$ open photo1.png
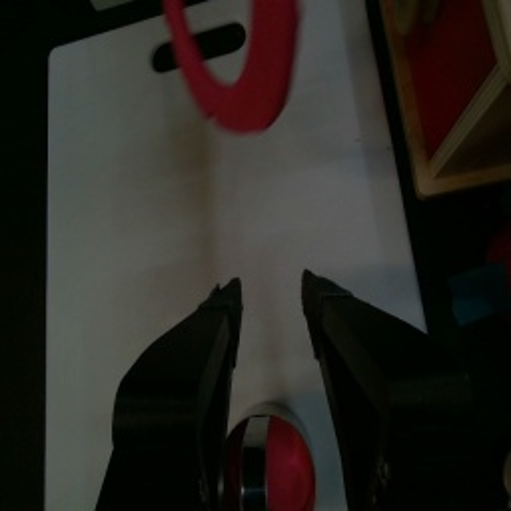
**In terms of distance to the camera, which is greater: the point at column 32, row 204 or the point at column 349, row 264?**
In terms of distance to the camera, between the point at column 32, row 204 and the point at column 349, row 264 the larger belongs to the point at column 32, row 204.

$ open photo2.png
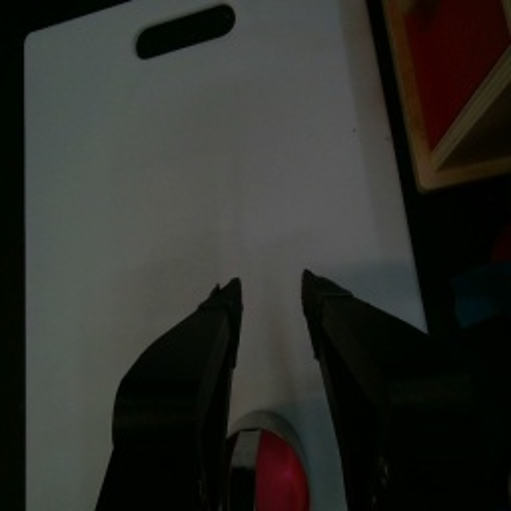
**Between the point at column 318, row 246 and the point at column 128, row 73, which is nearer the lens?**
Between the point at column 128, row 73 and the point at column 318, row 246, the one more in the foreground is the point at column 318, row 246.

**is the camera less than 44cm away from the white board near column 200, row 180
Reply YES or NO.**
YES.

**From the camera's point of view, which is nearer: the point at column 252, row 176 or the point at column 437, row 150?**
Of the point at column 252, row 176 and the point at column 437, row 150, the lower depth value goes to the point at column 437, row 150.

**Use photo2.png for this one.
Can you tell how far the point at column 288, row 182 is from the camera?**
The estimated depth of the point at column 288, row 182 from the camera is 20.8cm.

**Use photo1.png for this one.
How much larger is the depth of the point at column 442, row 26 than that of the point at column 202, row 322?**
From the camera, the point at column 442, row 26 is more distant than the point at column 202, row 322 by 7.0cm.

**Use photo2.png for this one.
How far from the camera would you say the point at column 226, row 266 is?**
Relative to the camera, the point at column 226, row 266 sits at a depth of 20.6cm.

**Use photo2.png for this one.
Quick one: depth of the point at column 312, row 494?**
Along the camera's viewing axis, the point at column 312, row 494 is 18.2cm out.

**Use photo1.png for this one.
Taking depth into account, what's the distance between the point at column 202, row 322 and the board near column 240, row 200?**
The segment joining the point at column 202, row 322 and the board near column 240, row 200 has a length of 13.3cm.

